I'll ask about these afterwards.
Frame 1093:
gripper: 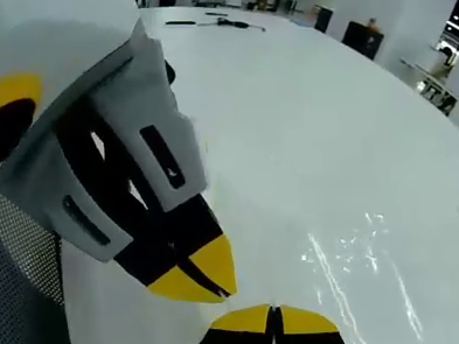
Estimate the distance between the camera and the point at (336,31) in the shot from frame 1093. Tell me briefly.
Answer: Depth: 2.363 m.
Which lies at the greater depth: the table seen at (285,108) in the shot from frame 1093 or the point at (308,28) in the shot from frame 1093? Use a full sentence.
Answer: The more distant is the point at (308,28) in the shot from frame 1093.
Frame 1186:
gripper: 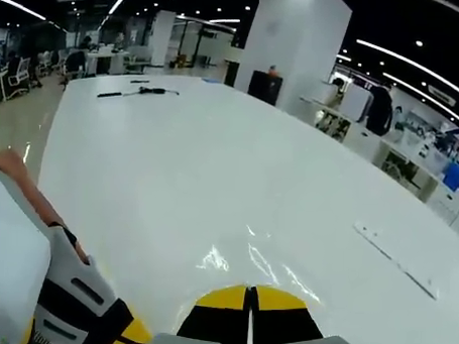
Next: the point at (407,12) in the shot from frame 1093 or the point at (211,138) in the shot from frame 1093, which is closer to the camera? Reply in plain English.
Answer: Going with the point at (211,138) in the shot from frame 1093.
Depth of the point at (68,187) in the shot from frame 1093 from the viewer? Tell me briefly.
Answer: It's 0.082 m away.
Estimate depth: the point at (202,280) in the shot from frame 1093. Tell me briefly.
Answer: 0.115 m from the camera.
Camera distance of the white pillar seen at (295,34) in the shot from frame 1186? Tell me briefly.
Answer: The depth is 2.161 m.
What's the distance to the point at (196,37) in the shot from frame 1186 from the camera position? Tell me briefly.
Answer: About 5.311 m.
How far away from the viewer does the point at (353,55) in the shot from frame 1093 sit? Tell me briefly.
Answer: 0.984 m from the camera.
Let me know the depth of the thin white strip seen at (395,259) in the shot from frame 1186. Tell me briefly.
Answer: Approximately 0.336 m.
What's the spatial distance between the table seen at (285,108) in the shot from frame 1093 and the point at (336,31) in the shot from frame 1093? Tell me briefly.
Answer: Straight line: 2.728 m.
